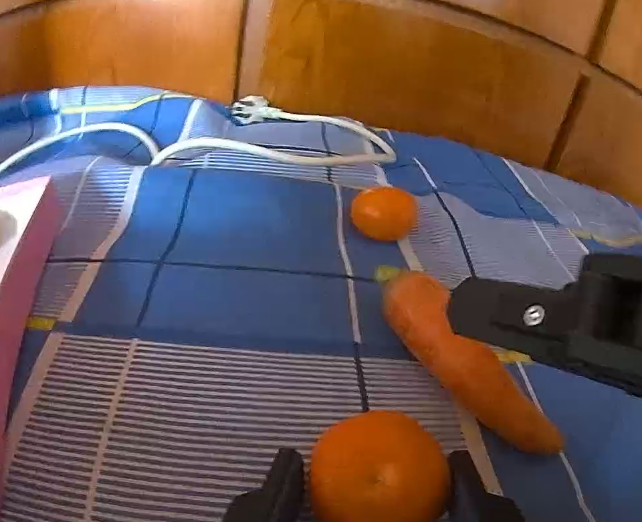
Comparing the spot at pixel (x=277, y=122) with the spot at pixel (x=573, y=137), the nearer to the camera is the spot at pixel (x=277, y=122).
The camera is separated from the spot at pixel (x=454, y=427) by 0.141 m.
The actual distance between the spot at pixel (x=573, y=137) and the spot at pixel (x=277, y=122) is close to 0.376 m.
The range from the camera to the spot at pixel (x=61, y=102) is 0.360 m.
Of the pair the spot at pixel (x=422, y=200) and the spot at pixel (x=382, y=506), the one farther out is the spot at pixel (x=422, y=200).
